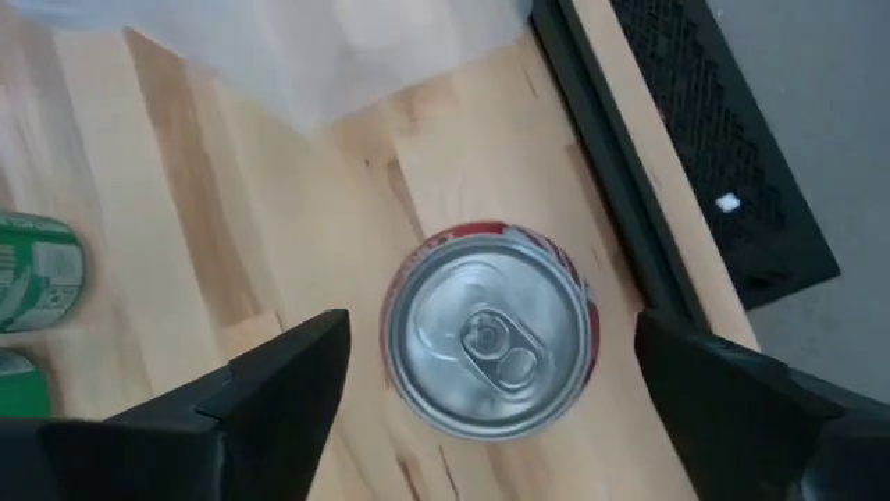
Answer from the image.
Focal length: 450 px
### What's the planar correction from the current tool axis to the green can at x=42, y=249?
Left 22.4 cm / down 2.5 cm.

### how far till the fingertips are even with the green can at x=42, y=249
~12.1 cm.

